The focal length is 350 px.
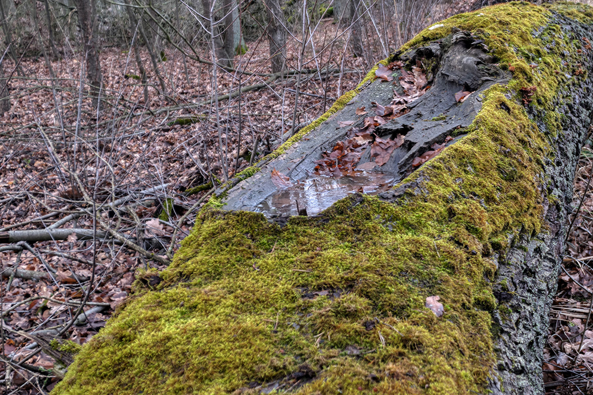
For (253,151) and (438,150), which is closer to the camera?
(438,150)

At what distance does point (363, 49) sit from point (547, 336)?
5.43m

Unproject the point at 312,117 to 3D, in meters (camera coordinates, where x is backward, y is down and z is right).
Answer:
(-6.27, -1.42, 0.29)

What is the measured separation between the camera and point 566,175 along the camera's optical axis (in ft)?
9.12

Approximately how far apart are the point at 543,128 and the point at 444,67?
1001 millimetres

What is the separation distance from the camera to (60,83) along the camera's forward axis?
7871 millimetres

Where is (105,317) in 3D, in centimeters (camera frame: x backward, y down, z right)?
(-319, 109, -173)

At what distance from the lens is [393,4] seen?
7910mm

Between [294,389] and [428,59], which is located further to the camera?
[428,59]

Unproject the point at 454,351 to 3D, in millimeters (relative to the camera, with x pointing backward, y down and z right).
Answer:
(-1284, 564, 578)

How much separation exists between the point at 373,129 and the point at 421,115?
43cm

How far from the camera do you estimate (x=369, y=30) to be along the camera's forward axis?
7988mm

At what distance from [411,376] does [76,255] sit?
411cm

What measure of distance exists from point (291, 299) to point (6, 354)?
9.28 ft

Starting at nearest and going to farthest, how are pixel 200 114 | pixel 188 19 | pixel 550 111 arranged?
pixel 550 111 → pixel 200 114 → pixel 188 19

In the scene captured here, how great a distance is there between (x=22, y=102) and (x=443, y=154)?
1293 cm

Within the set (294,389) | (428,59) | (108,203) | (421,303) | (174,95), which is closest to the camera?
(294,389)

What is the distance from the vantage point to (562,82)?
132 inches

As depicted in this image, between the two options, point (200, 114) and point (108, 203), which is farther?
point (200, 114)

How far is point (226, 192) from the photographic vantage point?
2.20 metres

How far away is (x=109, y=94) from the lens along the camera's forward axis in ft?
26.8

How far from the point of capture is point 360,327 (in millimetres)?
1342

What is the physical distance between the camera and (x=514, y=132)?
8.41 ft
